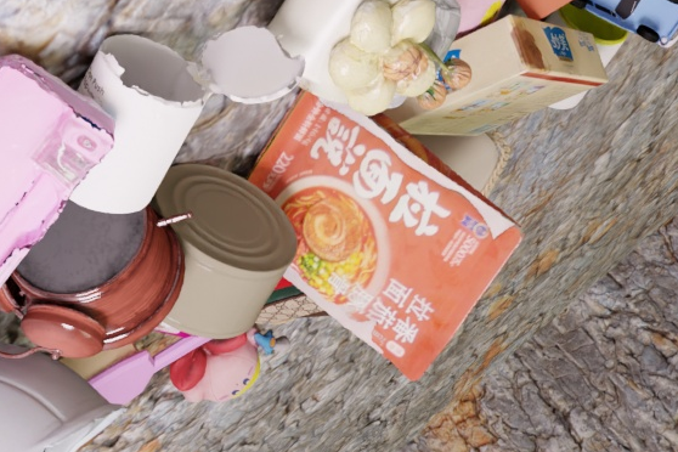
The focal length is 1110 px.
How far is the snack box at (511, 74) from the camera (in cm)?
105.1
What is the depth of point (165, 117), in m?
0.692
